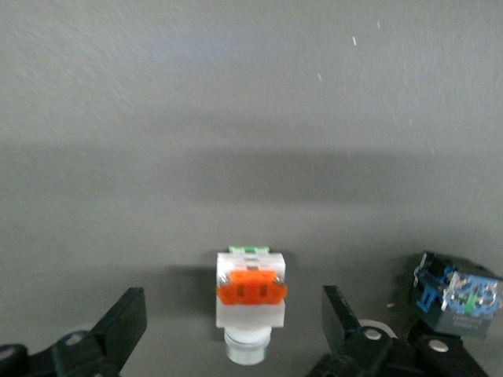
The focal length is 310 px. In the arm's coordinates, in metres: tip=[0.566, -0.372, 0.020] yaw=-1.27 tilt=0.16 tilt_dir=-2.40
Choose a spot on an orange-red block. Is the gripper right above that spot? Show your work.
Orange-red block: pixel (250, 302)
Where the gripper would land: (234, 306)
Gap right in the picture ≈ 0.008 m
Gap up in the picture ≈ 0.007 m
Picture right, in the arm's axes = (cos(yaw), sin(yaw)) = (cos(-1.27), sin(-1.27)) = (0.296, -0.955)
Picture up, in the arm's axes = (-sin(yaw), cos(yaw)) = (0.955, 0.296)
Move = gap right × picture right + gap up × picture up = 0.008 × (0.296, -0.955) + 0.007 × (0.955, 0.296) = (0.009, -0.006) m
Target = tip + move = (0.566, -0.372) + (0.009, -0.006) = (0.575, -0.378) m
Length of the move = √(0.009² + (-0.006)²) = 0.011 m
Lined up (within 0.02 m)? 0.011 < 0.02, so yes
